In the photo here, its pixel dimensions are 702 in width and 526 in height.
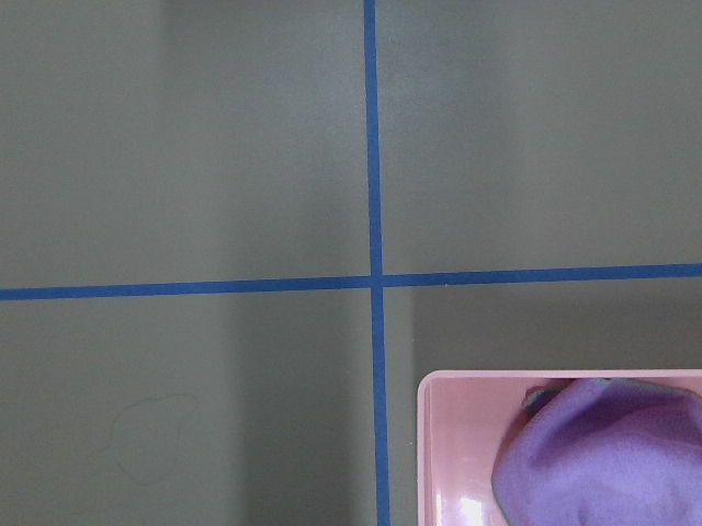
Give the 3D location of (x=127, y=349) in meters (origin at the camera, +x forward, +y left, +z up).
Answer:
(0.432, 0.191, -0.075)

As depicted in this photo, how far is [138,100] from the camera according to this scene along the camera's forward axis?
1.509ft

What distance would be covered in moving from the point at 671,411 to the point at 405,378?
0.192 meters

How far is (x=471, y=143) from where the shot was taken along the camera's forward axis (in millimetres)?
423

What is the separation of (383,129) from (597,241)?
0.196 m

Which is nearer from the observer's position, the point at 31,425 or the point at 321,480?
the point at 321,480

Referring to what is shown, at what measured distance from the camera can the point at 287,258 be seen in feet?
1.405

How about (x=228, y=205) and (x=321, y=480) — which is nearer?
(x=321, y=480)

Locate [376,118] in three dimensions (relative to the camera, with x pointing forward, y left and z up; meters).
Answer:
(0.435, -0.021, 0.122)

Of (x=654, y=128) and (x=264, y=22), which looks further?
(x=264, y=22)

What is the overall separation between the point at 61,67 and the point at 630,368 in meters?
0.559

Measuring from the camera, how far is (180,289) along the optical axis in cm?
43.4

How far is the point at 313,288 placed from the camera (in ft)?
1.388

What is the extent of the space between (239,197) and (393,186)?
0.435 ft

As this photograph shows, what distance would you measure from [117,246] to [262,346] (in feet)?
0.518

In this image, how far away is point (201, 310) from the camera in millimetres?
430

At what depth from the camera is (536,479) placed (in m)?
0.353

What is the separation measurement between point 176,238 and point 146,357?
10.5 cm

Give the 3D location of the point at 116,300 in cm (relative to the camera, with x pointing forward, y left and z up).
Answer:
(43.9, 20.4, -3.4)

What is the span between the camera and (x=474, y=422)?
39.5 cm

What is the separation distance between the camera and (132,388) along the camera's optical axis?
0.428 metres
